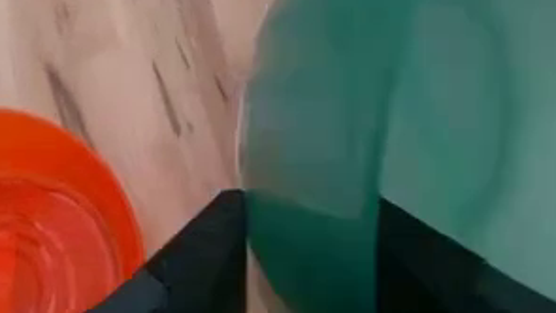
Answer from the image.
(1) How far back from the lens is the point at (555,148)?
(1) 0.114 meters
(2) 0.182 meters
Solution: 2
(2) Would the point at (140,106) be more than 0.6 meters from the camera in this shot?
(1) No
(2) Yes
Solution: 1
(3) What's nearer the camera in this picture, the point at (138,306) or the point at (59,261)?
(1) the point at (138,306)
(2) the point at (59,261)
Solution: 1
